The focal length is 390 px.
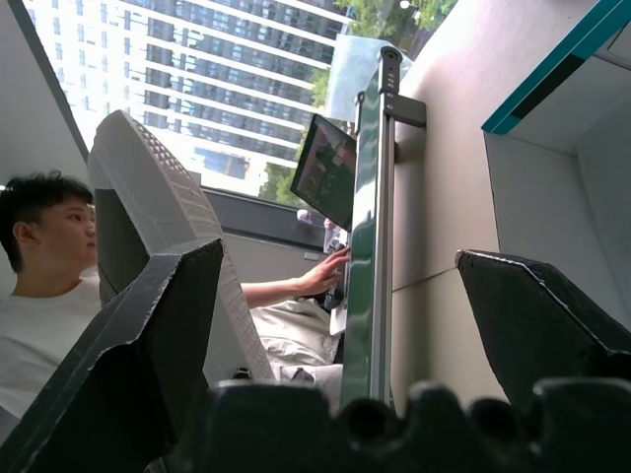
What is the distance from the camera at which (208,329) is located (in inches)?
3.54

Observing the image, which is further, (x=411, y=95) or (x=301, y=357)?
(x=301, y=357)

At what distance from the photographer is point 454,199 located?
0.410m

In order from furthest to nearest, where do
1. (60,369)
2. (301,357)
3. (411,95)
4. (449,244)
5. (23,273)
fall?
(301,357)
(23,273)
(411,95)
(449,244)
(60,369)

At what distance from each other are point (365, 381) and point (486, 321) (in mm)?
312

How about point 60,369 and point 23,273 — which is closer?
point 60,369

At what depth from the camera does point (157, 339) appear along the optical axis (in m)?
0.062

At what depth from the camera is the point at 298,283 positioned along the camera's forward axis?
3.085ft

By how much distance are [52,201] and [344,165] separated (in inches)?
24.68

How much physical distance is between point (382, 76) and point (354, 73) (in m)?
0.398

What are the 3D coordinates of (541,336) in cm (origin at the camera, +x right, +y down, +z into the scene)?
(4.1, 1.8, 7.0)

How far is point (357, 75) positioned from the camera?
2.890ft

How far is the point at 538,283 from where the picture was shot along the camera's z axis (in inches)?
2.82

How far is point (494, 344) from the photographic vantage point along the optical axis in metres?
0.085

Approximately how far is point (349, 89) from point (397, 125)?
1.097 feet

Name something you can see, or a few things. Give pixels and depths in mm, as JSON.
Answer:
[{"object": "person", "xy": [49, 276], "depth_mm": 830}]

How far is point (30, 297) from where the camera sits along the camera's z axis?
0.825m

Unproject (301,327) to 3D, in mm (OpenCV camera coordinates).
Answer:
(-35, 302, 1276)
